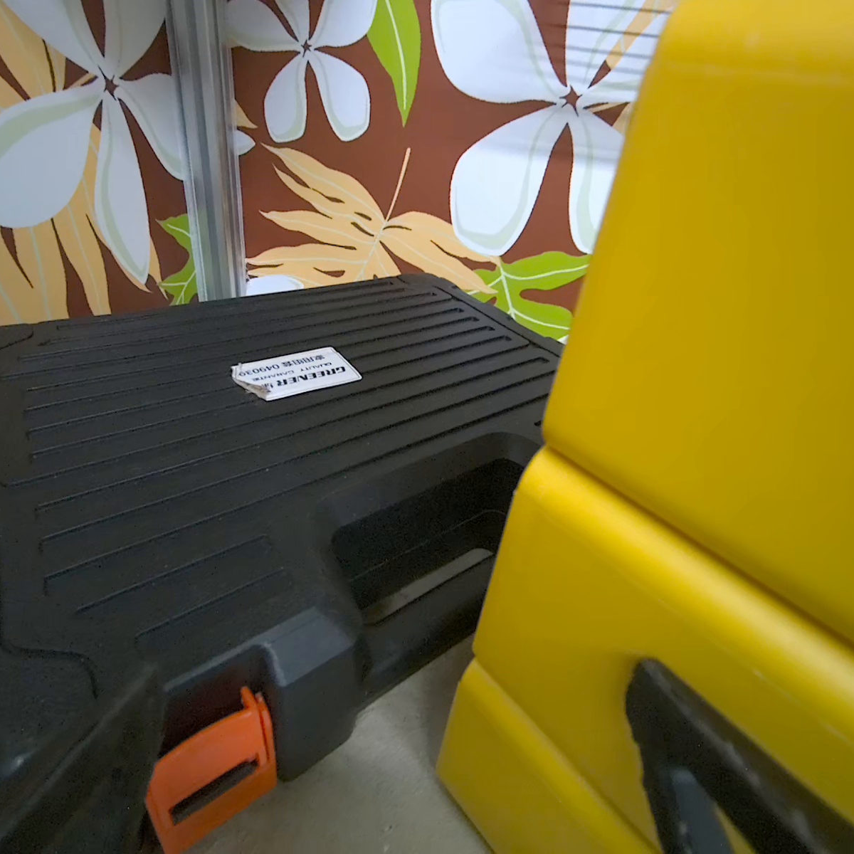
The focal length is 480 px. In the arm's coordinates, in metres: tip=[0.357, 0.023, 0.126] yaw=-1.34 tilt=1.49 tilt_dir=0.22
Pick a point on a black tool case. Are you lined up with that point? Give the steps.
Black tool case: at (163, 541)
Going straight down, the gripper lands at: (387, 785)
Error right in the picture: about -0.080 m
Error up in the picture: about 0.066 m
Picture right, in the arm's axes = (cos(yaw), sin(yaw)) = (cos(-1.34), sin(-1.34)) = (0.229, -0.973)
Picture up, in the arm's axes = (-sin(yaw), cos(yaw)) = (0.973, 0.229)
Move = error right * picture right + error up * picture up = -0.080 * (0.229, -0.973) + 0.066 * (0.973, 0.229) = (0.046, 0.093) m
Goal = tip + move = (0.357, 0.023) + (0.046, 0.093) = (0.403, 0.116) m
Length of the move = sqrt(0.046^2 + 0.093^2) = 0.104 m
Lined up (within 0.02 m)? 0.104 >= 0.02, so no
